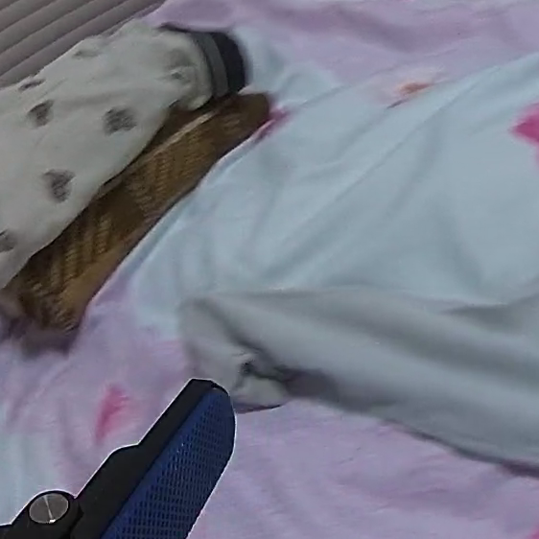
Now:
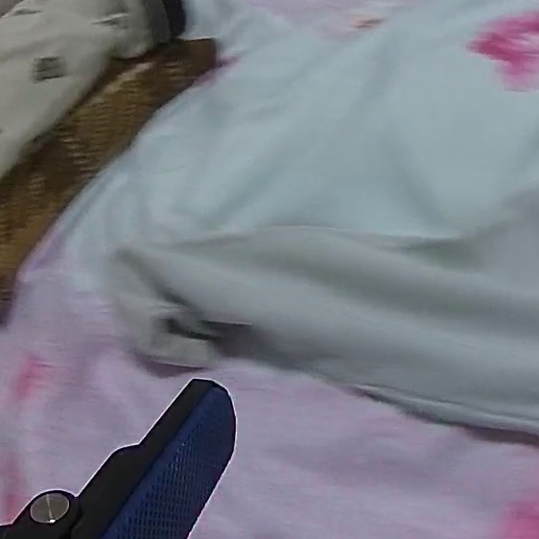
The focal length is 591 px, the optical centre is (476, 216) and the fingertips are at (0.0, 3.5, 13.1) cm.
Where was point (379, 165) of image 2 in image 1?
[429, 234]
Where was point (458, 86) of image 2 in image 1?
[500, 167]
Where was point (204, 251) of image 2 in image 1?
[273, 304]
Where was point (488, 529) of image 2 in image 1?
out of view
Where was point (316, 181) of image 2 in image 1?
[372, 244]
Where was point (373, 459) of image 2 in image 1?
[426, 488]
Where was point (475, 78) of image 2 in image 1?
[515, 160]
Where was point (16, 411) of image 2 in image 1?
[99, 439]
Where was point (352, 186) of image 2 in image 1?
[404, 251]
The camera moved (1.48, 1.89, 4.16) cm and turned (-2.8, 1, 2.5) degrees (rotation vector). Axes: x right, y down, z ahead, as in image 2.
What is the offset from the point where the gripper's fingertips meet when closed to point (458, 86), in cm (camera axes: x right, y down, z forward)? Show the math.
In image 1: (500, 167)
Lens distortion: small
With the camera's turn undone = (500, 167) rotated by (2.8, -1, -2.5) degrees = (487, 137)
Parallax in y = 137 - 86 = 51 px
Pixels from centre = 137 - 216 = -79 px
Depth = (focal length * move down - pixels from centre * move ahead) / parallax = (591 * 1.89 - (-79) * 4.16) / 51 = (1116.99 - (-328.64)) / 51 = 1445.63 / 51 = 28.3 cm
Right of the camera = (x - centre x) * depth / focal length = (458 - 476) * 28.3 / 591 = -0.9 cm
Down from the camera = (y - centre y) * depth / focal length = (86 - 216) * 28.3 / 591 = -6.2 cm
From the fingertips = (right, down, depth) - fingertips = (-0.9, -6.2, 28.3) - (0.0, 3.5, 13.1) = (-0.9, -9.7, 15.2) cm
Is that point where the fingertips would close? no
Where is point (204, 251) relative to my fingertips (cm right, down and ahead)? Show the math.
In image 1: (273, 304)
Lens distortion: too large to triangulate
Estimated depth ≈ 24.0 cm
Right of the camera ≈ -11.9 cm
Down from the camera ≈ 1.6 cm
From the fingertips = (right, down, depth) - fingertips = (-11.9, 1.6, 24.0) - (0.0, 3.5, 13.1) = (-11.9, -1.9, 10.9) cm
Is that point where the fingertips would close? no
